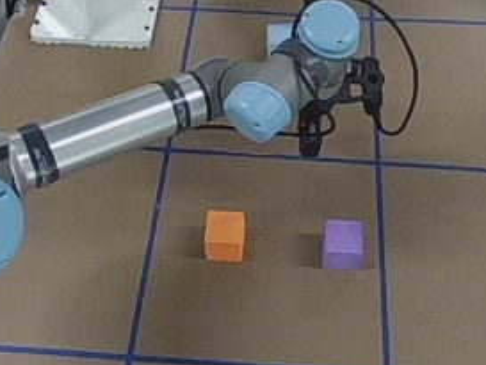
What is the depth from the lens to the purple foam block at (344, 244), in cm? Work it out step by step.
Physical size ≈ 8.6 cm
Edge pixels: (344, 218), (344, 269)
Size in the image = 269 - 218 = 51 px
Focal length ≈ 660 px
Depth = focal length * physical size / size in the image = 660 * 8.6 / 51 = 111.3 cm
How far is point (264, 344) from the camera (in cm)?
103.0
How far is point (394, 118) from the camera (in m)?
1.303
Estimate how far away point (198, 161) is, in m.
1.229
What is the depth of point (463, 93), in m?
1.335
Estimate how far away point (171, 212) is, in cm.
117.1
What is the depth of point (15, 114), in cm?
129.5
